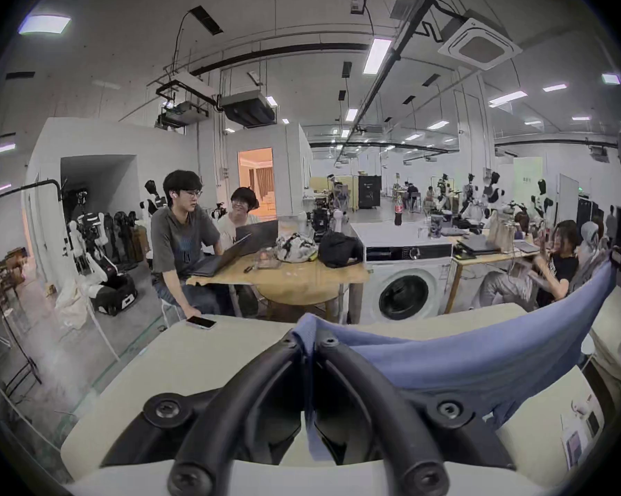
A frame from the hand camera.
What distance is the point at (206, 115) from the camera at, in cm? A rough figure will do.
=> 414
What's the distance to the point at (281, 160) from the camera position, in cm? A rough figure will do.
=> 545
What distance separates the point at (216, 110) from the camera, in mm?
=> 4136
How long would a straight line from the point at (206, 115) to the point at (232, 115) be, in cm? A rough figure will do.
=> 100
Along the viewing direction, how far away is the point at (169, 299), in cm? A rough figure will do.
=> 111
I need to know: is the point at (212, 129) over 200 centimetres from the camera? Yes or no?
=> Yes.
